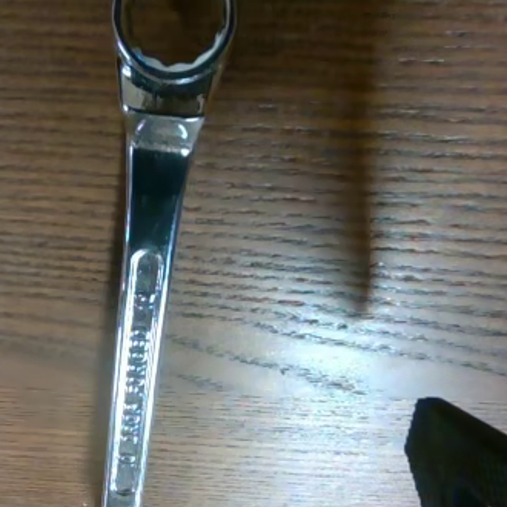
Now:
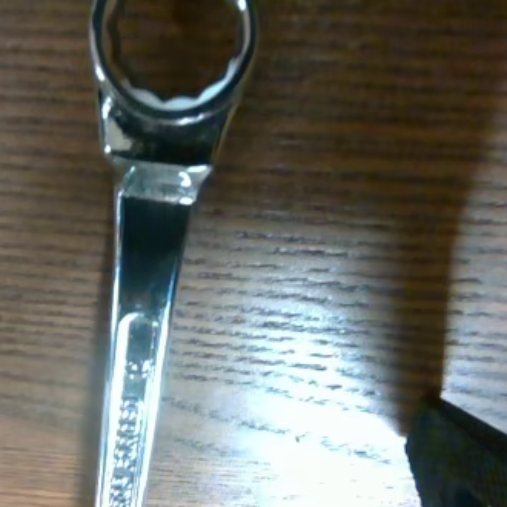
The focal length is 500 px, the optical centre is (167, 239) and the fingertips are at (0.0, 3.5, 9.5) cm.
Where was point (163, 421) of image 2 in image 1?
[166, 358]
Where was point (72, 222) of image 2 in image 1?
[92, 176]
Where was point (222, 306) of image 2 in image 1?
[215, 248]
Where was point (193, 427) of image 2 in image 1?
[193, 363]
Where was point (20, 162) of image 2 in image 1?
[50, 125]
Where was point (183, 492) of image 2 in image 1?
[184, 427]
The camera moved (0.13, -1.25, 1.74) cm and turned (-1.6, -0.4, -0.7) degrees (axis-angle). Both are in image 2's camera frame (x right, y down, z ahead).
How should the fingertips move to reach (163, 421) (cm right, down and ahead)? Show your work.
Same point in image 1: (166, 358)
Lens distortion: small
Corrected for the turn = (166, 358) rotated by (1.6, 0.4, 0.7) degrees = (168, 343)
Shift in y = 343 - 421 = -78 px
Pixels from centre = 343 - 239 = 104 px
Depth = (focal length * move down - pixels from centre * move ahead) / shift = (500 * (-1.25) - 104 * 1.74) / (-78) = (-625 - 180.96) / (-78) = -805.96 / (-78) = 10.3 cm
Right of the camera = (x - centre x) * depth / focal length = (163 - 167) * 10.3 / 500 = -0.1 cm
Down from the camera = (y - centre y) * depth / focal length = (421 - 239) * 10.3 / 500 = 3.7 cm
Offset = (right, down, depth) - fingertips = (-0.1, 3.7, 10.3) - (0.0, 3.5, 9.5) = (-0.1, 0.2, 0.8) cm
Is that point where the fingertips would close? maybe
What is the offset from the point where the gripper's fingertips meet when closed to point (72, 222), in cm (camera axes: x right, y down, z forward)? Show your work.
Same point in image 1: (92, 176)
Lens distortion: small
Corrected for the turn = (92, 176) rotated by (1.6, 0.4, 0.7) degrees = (96, 161)
Shift in y = 161 - 222 = -61 px
Pixels from centre = 161 - 239 = -78 px
Depth = (focal length * move down - pixels from centre * move ahead) / shift = (500 * (-1.25) - (-78) * 1.74) / (-61) = (-625 - (-135.72)) / (-61) = -489.28 / (-61) = 8.0 cm
Right of the camera = (x - centre x) * depth / focal length = (72 - 167) * 8.0 / 500 = -1.5 cm
Down from the camera = (y - centre y) * depth / focal length = (222 - 239) * 8.0 / 500 = -0.3 cm
Offset = (right, down, depth) - fingertips = (-1.5, -0.3, 8.0) - (0.0, 3.5, 9.5) = (-1.5, -3.8, -1.5) cm
Is that point where the fingertips would close? no
